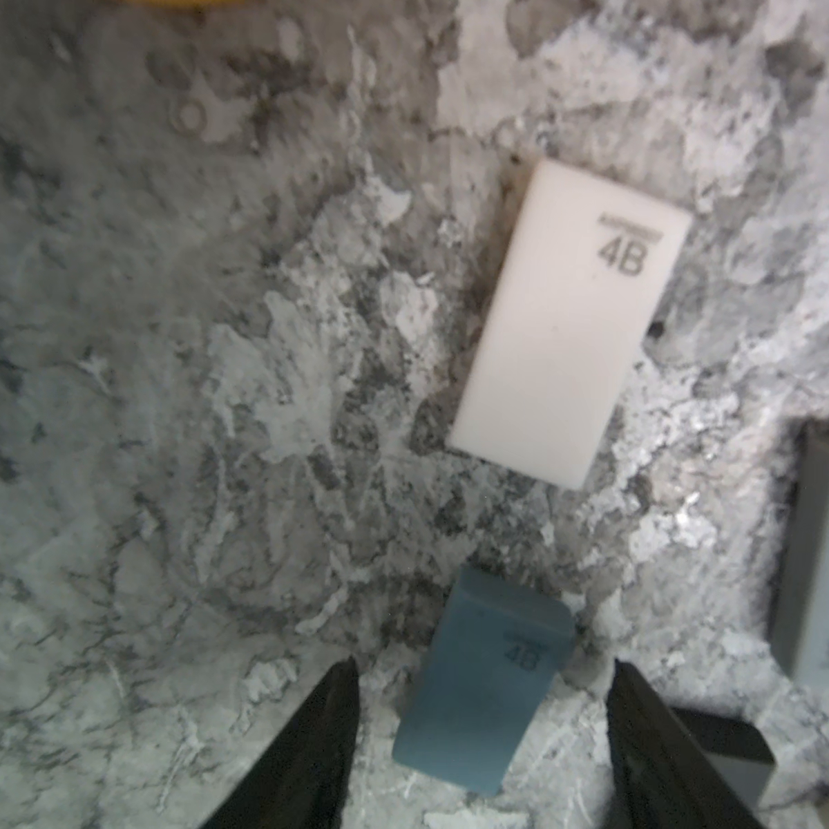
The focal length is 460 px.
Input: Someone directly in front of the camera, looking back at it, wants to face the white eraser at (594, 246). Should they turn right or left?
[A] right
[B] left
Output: B
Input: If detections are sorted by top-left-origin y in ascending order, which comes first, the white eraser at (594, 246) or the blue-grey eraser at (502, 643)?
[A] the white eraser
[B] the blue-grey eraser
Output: A
